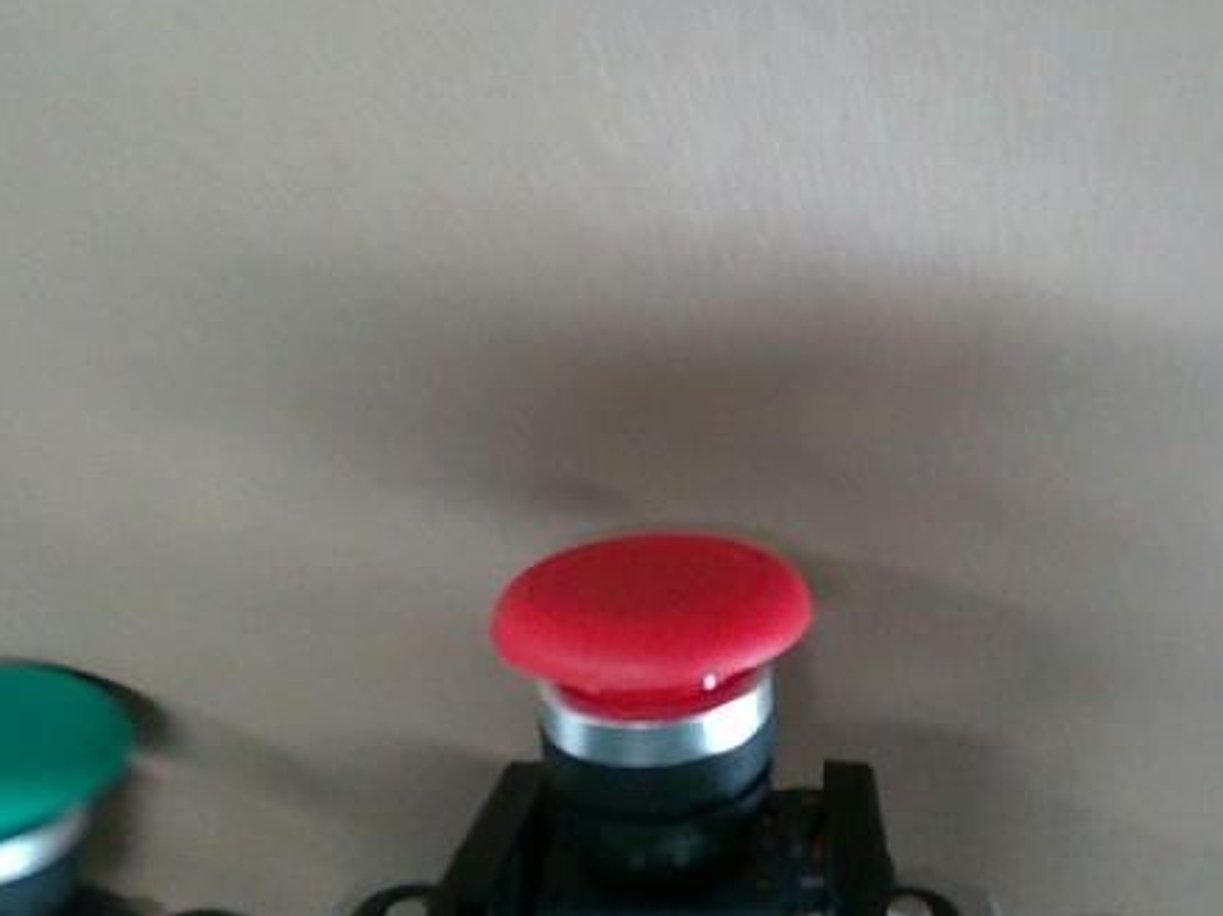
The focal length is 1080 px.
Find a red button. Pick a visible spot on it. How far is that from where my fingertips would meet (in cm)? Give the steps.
Where the fingertips would meet: at (692, 830), depth ≈ 16.4 cm
Red button: at (649, 626), depth ≈ 12.6 cm
Forward = object depth - fingertip depth = 12.6 - 16.4 = -3.8 cm
Right of the fingertips ≈ -0.3 cm
Down from the fingertips ≈ -3.8 cm
Total distance = √(forward² + right² + down²) = √((-3.8)² + (-0.3)² + (-3.8)²) = 5.4 cm
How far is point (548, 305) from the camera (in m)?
0.16
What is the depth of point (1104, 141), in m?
0.15
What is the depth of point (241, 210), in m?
0.16
